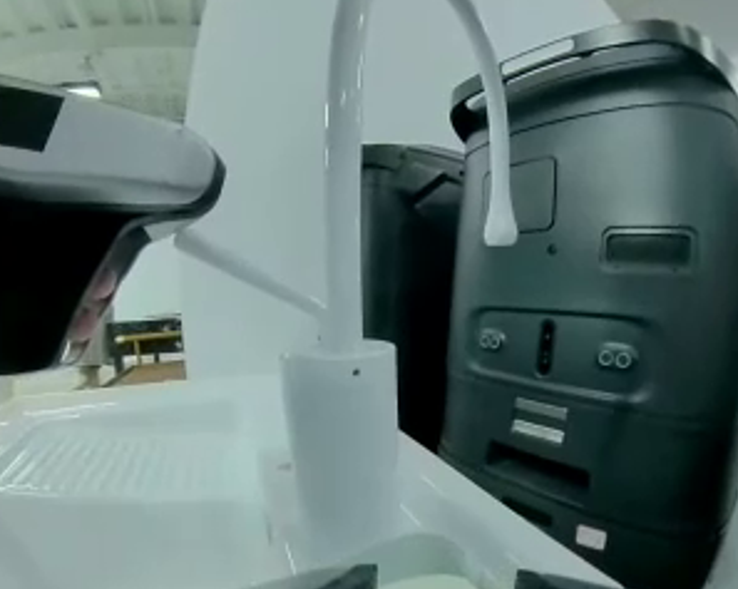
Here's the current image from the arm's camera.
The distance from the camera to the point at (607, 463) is 4 inches.
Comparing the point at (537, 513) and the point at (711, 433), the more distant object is the point at (537, 513).
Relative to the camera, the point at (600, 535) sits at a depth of 4 inches.
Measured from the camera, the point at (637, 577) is 4 inches away.
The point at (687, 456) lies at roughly 3 inches from the camera.
